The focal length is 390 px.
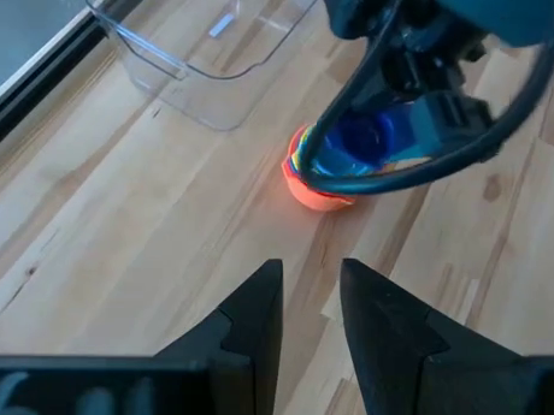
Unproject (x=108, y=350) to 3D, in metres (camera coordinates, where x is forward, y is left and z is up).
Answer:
(0.342, 0.148, -0.126)

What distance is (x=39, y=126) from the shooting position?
1.327 feet

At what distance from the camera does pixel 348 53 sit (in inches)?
19.06

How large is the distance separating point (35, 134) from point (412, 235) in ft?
1.333

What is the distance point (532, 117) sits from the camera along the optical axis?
1.587 feet

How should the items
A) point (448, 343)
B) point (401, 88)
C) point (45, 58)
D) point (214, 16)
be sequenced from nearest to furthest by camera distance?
point (448, 343) → point (401, 88) → point (45, 58) → point (214, 16)

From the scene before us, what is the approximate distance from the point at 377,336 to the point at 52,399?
0.197 feet

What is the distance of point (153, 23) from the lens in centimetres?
46.4

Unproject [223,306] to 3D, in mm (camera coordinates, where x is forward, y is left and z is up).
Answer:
(76, 10, -19)

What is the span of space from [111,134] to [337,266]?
0.272m

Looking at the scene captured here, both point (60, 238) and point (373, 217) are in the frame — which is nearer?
point (60, 238)

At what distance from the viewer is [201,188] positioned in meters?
0.403

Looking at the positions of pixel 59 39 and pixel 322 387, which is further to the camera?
pixel 59 39

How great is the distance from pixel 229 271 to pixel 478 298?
256 mm

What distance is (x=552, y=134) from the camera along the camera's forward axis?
1.572 ft

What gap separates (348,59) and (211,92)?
17.5 centimetres

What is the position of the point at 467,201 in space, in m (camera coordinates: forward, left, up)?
(0.433, -0.214, 0.007)

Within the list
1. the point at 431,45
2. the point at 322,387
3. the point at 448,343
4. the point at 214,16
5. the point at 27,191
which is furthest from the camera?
the point at 214,16

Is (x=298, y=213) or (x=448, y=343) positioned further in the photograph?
(x=298, y=213)

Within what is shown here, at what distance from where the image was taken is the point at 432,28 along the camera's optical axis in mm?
221

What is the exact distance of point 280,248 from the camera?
1.283 ft

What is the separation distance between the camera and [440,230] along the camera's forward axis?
16.43 inches

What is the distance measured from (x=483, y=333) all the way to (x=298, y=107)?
0.309 metres
